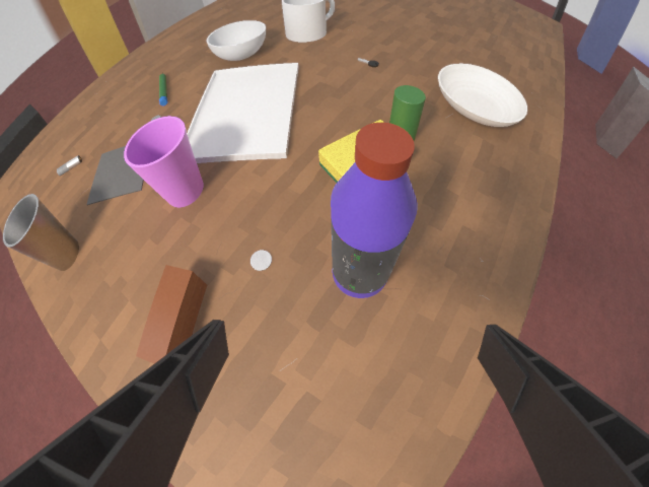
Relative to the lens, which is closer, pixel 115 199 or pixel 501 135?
pixel 115 199

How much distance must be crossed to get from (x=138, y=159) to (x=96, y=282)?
0.514ft

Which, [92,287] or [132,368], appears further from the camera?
[92,287]

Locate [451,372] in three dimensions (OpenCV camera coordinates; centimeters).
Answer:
(11.9, 12.1, 26.0)

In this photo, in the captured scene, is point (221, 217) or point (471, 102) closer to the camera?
point (221, 217)

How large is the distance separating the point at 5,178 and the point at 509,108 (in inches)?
38.70

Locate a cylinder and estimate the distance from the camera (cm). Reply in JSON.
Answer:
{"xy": [408, 109], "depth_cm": 32.8}

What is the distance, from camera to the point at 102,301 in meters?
0.299

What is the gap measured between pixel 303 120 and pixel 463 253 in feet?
0.883

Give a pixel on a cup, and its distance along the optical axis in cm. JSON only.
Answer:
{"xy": [170, 168], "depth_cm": 28.5}

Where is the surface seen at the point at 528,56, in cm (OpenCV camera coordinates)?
(46.2, -42.3, 51.7)

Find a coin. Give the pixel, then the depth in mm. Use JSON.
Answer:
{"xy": [261, 260], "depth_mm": 315}

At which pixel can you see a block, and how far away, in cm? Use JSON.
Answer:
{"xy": [171, 312], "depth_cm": 25.4}

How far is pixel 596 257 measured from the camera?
0.957 m

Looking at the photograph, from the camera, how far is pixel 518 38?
55.9 cm

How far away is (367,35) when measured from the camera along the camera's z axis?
52.4cm

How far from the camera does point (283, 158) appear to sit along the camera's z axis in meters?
0.377

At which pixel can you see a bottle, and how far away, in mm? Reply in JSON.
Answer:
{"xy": [372, 210], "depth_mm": 173}

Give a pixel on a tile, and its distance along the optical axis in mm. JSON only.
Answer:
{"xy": [114, 178], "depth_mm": 378}

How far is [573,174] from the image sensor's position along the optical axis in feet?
3.760

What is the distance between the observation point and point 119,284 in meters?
0.308

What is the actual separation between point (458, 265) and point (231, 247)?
24.1cm

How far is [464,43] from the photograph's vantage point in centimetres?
52.1
